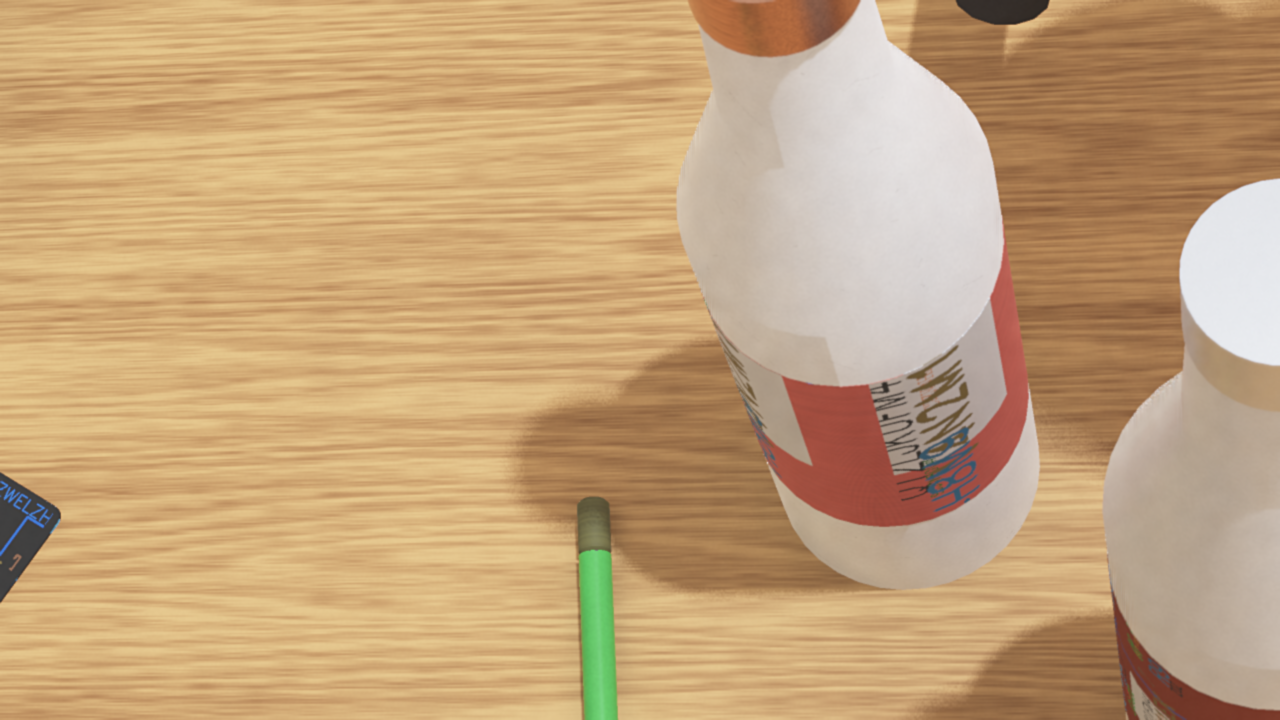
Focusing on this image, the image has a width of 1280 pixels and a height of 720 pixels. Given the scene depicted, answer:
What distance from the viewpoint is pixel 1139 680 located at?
1.792 ft

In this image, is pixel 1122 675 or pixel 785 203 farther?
pixel 1122 675

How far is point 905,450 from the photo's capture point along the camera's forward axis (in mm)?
585

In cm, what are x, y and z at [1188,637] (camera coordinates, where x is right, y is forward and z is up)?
(9.3, 49.7, -4.7)

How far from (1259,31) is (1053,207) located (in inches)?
2.63

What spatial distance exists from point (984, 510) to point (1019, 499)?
1.8 centimetres

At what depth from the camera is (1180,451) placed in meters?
0.473

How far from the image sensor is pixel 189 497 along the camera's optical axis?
701 mm

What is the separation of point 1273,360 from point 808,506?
221 mm

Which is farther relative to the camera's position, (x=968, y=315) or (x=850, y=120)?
(x=968, y=315)

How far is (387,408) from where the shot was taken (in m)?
0.701

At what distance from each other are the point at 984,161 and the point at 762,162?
0.053 meters

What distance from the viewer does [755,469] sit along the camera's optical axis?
2.219ft

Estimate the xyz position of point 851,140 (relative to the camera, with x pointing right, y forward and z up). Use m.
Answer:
(0.036, 0.501, 0.038)

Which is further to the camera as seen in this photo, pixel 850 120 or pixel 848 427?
pixel 848 427

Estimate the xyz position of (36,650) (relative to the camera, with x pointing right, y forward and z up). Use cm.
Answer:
(-14.3, 69.1, -6.9)

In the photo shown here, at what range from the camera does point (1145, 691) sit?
0.548 meters

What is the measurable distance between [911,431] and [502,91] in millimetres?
195

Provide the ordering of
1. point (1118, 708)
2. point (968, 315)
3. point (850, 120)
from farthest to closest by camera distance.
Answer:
point (1118, 708) > point (968, 315) > point (850, 120)

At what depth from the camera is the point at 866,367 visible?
0.547 metres

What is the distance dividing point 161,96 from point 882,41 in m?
0.304

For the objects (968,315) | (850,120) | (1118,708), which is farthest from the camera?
(1118,708)

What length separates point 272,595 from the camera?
0.686m
